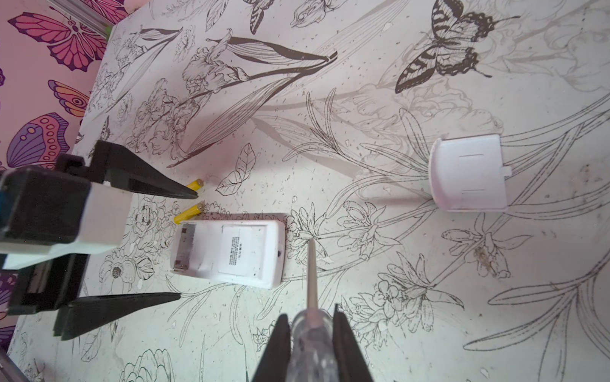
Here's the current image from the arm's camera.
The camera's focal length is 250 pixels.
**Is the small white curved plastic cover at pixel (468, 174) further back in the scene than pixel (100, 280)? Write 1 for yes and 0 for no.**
0

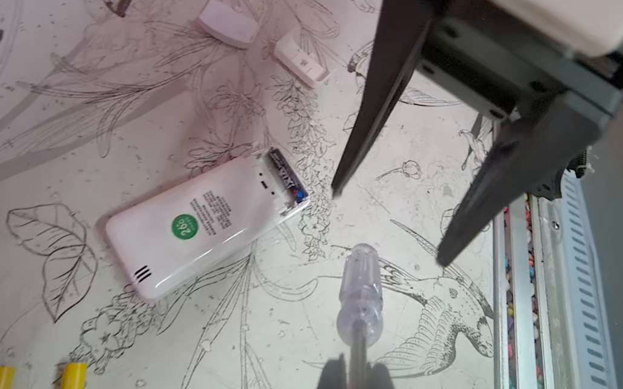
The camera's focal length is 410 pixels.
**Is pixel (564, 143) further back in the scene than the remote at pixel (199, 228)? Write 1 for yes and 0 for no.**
0

